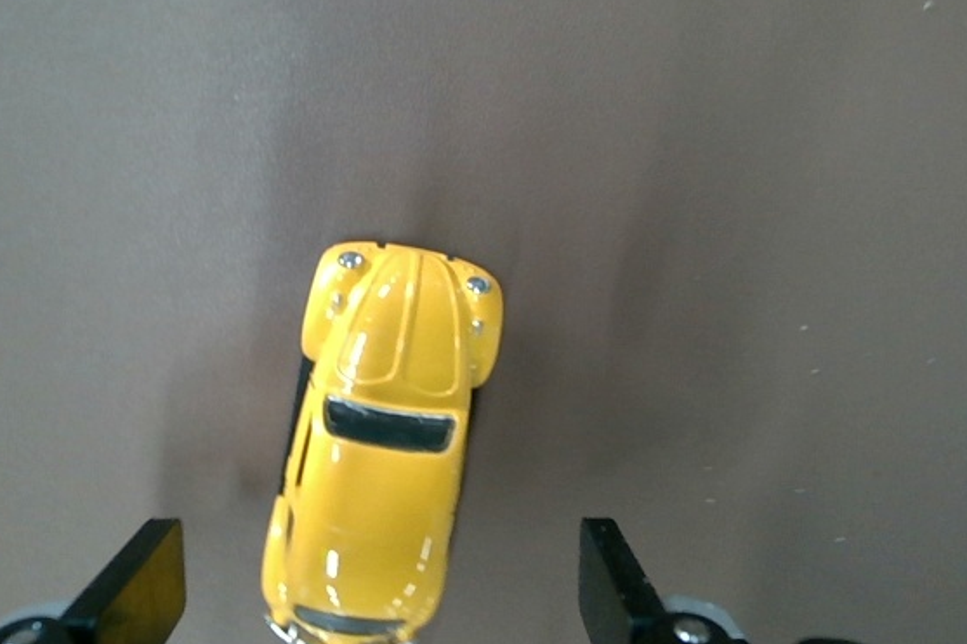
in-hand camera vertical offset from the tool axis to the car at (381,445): up by 26 millimetres
